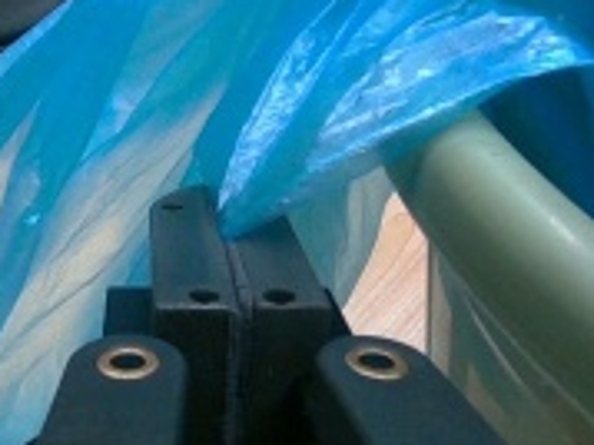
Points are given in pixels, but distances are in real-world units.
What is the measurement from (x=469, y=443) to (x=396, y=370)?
1.3 centimetres

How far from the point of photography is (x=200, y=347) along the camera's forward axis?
81mm

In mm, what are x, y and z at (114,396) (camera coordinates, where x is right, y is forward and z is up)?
(-17, 66, -16)

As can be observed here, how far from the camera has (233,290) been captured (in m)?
0.087

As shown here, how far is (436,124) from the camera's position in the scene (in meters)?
0.106

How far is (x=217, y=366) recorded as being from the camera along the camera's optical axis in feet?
0.269

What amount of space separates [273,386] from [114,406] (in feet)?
0.078

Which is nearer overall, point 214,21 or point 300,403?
point 300,403

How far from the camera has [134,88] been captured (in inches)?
4.80

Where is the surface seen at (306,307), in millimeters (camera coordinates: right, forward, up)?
(1, 84, -10)

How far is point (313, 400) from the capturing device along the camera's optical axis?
0.077 metres

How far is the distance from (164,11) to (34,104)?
0.090ft

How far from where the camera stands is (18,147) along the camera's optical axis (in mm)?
122

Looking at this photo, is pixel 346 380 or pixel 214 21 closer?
pixel 346 380

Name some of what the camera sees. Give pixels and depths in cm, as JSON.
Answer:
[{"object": "bag", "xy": [300, 41], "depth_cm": 11.8}]

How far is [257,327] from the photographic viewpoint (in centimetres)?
8.2
